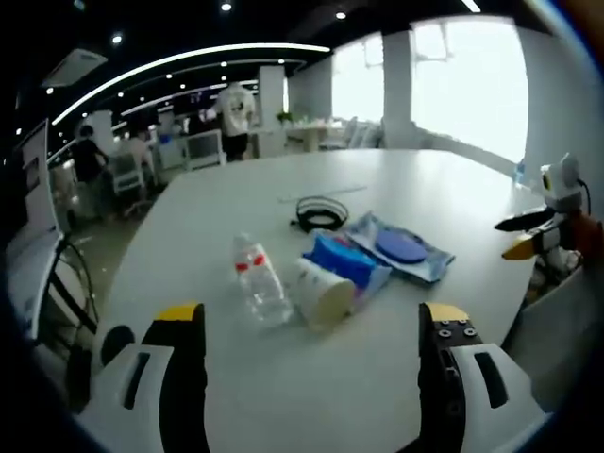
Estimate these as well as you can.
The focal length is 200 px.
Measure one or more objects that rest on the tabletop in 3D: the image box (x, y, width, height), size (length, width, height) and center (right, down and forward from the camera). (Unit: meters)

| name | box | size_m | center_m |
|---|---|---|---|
| white paper cup | [288, 258, 68, 72] | [0.078, 0.057, 0.067] | [0.015, 0.087, 0.229] |
| clear plastic bottle | [234, 233, 59, 94] | [0.143, 0.050, 0.054] | [-0.070, 0.069, 0.275] |

